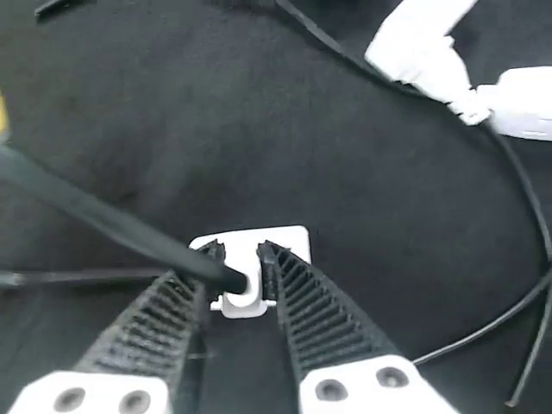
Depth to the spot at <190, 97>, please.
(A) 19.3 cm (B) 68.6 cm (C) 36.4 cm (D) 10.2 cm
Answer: (A) 19.3 cm
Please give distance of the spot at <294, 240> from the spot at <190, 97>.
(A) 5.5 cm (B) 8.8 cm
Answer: (B) 8.8 cm
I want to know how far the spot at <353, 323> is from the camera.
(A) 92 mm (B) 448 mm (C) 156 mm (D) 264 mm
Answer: (A) 92 mm
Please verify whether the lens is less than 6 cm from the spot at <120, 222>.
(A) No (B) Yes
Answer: (A) No
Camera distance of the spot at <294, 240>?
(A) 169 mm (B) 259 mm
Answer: (A) 169 mm
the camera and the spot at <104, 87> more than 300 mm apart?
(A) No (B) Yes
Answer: (A) No
